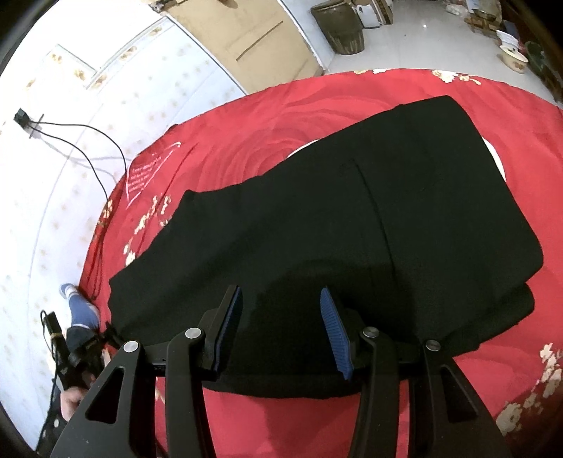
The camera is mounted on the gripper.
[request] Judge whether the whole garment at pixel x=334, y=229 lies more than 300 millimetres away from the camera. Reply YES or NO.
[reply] NO.
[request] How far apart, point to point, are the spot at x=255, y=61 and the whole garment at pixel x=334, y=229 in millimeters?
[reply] Around 1137 millimetres.
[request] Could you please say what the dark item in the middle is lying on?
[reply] It is lying on a red fabric cover with a pale floral pattern in places.
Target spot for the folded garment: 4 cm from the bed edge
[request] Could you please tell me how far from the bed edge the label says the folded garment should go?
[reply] The label says it should go 4 cm from the bed edge.
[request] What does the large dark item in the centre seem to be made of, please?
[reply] It seems to be made of soft fabric.
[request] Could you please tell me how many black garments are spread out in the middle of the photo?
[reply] There is one black garment spread out in the middle.
